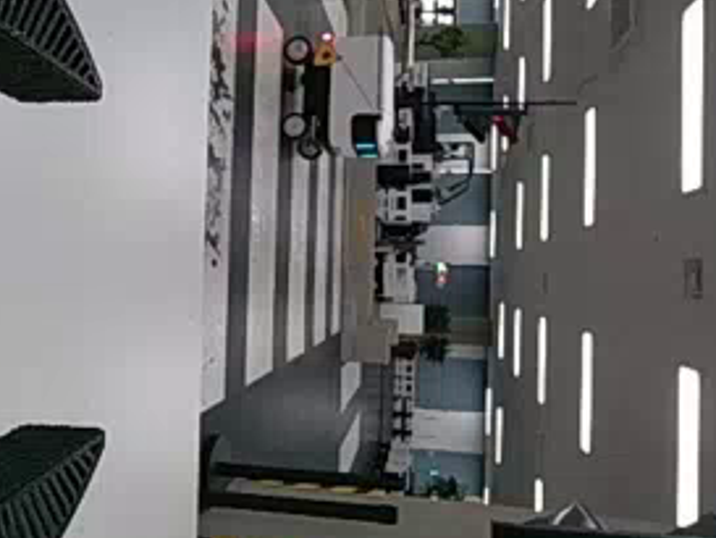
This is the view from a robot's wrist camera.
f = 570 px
Input: What distance separates the spot at pixel <111, 499> from the camera, in feet? Leave out the unit.
Output: 1.4
Input: If you measured straight from the spot at pixel <594, 143> to the spot at pixel <399, 447> with a ruler, what would you get, in feet? Leave out the unit.
Output: 26.4
Input: Between the spot at pixel <276, 284> and the spot at pixel <630, 368>, which is nearer the lens?
Output: spot at pixel <276, 284>
